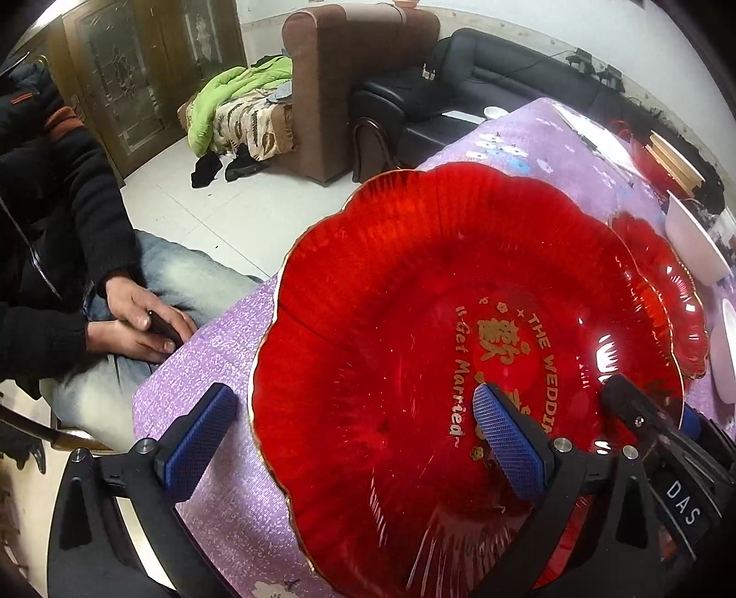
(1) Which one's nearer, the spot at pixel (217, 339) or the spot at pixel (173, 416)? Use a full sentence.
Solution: Between the spot at pixel (217, 339) and the spot at pixel (173, 416), the lens is nearest to the spot at pixel (173, 416).
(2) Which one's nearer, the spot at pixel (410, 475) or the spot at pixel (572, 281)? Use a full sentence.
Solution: Between the spot at pixel (410, 475) and the spot at pixel (572, 281), the lens is nearest to the spot at pixel (410, 475).
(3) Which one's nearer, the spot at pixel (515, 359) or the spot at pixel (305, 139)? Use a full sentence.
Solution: Between the spot at pixel (515, 359) and the spot at pixel (305, 139), the lens is nearest to the spot at pixel (515, 359).
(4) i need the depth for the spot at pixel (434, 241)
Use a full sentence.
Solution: The camera is separated from the spot at pixel (434, 241) by 14.0 cm.
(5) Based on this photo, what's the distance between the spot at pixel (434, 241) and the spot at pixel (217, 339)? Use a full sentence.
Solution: Measured point to point, the spot at pixel (434, 241) and the spot at pixel (217, 339) are 12.0 cm apart.
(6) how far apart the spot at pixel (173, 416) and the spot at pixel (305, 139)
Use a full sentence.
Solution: The segment joining the spot at pixel (173, 416) and the spot at pixel (305, 139) has a length of 134.9 cm.
